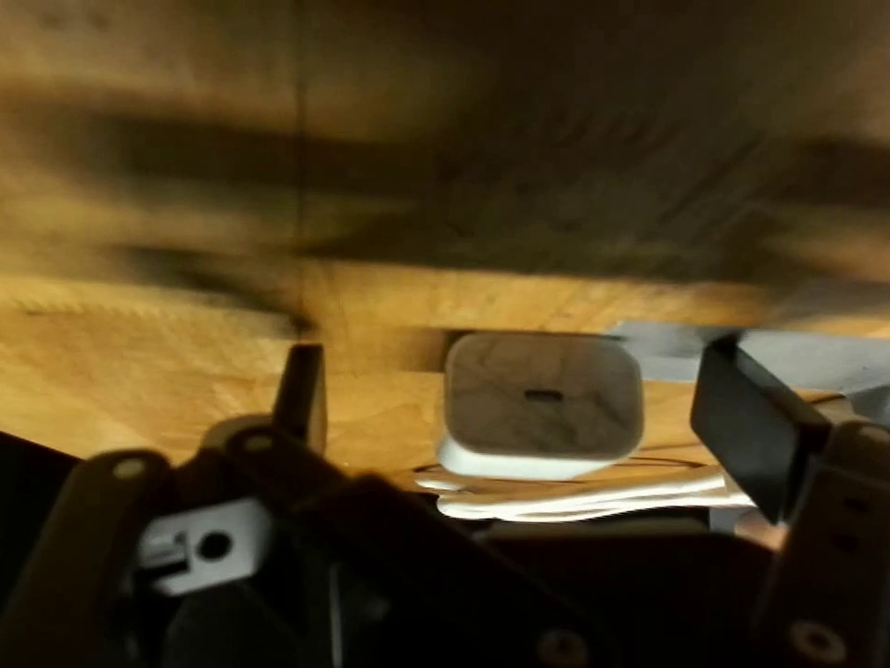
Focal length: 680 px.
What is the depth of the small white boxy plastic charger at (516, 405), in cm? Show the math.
True size ≈ 4.1 cm
Opposite edges: (445, 403), (642, 410)
Size in pixels = √((642 - 445)² + (410 - 403)²) = 197 px
Distance from the camera = focal length · true size / size in pixels = 680 · 4.1 / 197 = 14.2 cm
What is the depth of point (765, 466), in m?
0.133
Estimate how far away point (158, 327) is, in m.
0.150
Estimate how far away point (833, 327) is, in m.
0.135
